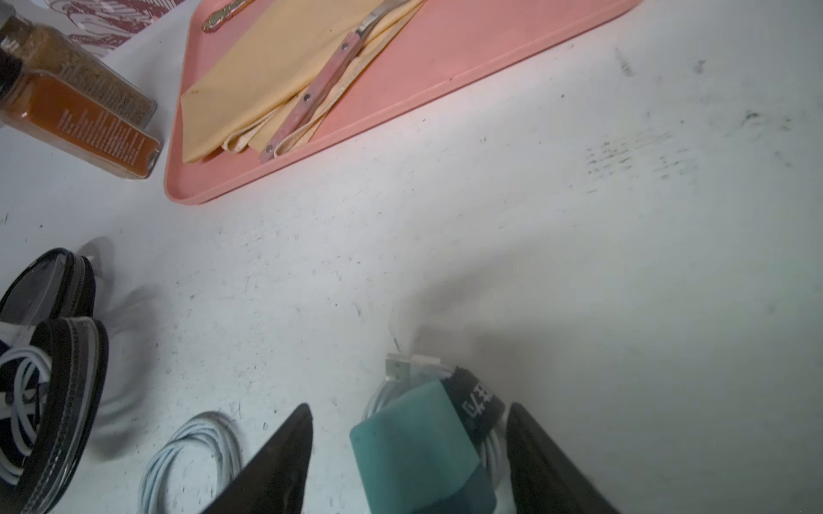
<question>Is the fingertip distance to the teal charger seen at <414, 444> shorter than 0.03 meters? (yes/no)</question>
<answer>Yes</answer>
